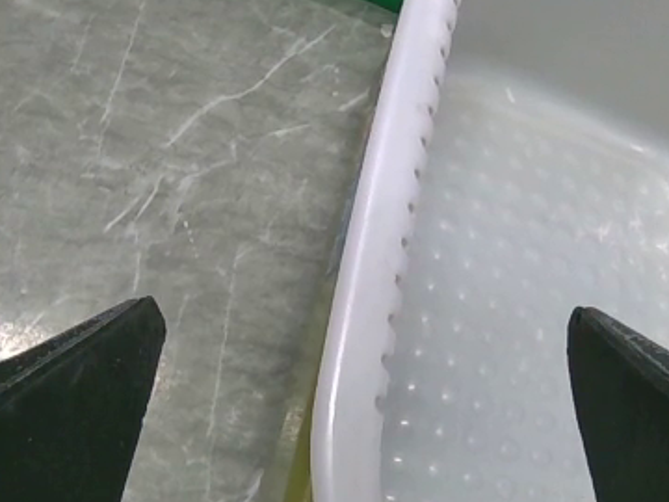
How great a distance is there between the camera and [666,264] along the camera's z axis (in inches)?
16.61

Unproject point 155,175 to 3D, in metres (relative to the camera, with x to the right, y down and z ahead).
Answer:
(-0.092, -0.039, 0.384)

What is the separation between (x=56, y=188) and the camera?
0.367 metres

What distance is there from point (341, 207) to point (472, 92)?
0.100m

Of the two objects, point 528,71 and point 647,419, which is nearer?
point 647,419

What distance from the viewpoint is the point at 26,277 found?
13.85 inches

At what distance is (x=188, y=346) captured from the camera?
363mm

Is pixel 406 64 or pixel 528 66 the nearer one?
pixel 406 64

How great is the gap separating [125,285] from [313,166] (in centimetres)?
12.0

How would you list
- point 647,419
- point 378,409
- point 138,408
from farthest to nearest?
point 378,409
point 138,408
point 647,419

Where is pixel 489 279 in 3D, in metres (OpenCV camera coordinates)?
(0.083, 0.015, 0.386)

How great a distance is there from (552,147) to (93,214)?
25.7 centimetres

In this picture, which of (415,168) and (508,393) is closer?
(415,168)

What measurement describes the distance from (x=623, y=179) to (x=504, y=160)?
0.267 ft

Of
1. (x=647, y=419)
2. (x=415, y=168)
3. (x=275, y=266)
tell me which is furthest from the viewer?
(x=275, y=266)

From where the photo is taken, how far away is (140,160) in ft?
1.260

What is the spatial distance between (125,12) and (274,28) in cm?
8.3

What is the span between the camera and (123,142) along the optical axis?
15.13 inches

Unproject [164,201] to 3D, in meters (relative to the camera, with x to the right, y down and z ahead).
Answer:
(-0.087, -0.026, 0.381)

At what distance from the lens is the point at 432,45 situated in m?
0.236

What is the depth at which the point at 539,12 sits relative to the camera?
1.194 feet

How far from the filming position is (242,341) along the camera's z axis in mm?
372

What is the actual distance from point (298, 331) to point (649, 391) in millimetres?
290
